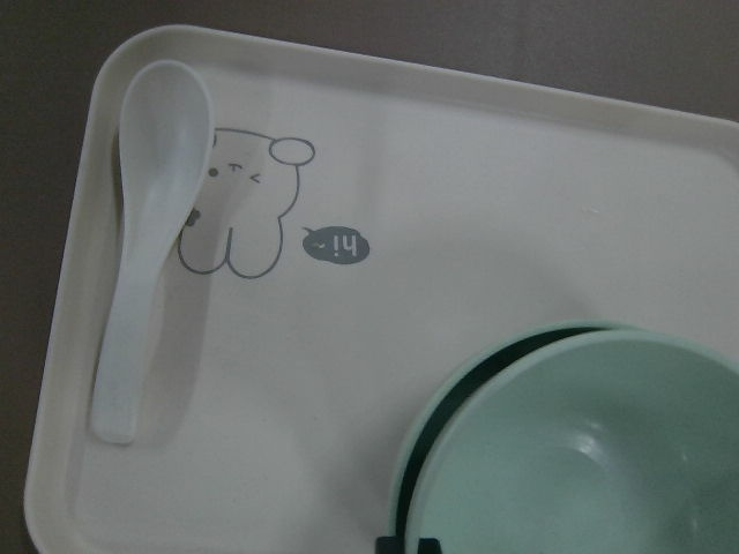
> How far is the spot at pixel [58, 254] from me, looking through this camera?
Somewhere near 217 mm.
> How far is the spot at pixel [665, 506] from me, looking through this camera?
Somewhere near 199 mm.
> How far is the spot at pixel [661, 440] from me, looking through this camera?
Somewhere near 197 mm.
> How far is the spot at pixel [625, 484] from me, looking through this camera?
Somewhere near 203 mm.
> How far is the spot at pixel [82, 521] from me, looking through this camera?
Somewhere near 209 mm.
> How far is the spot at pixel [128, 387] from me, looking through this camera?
Somewhere near 201 mm.
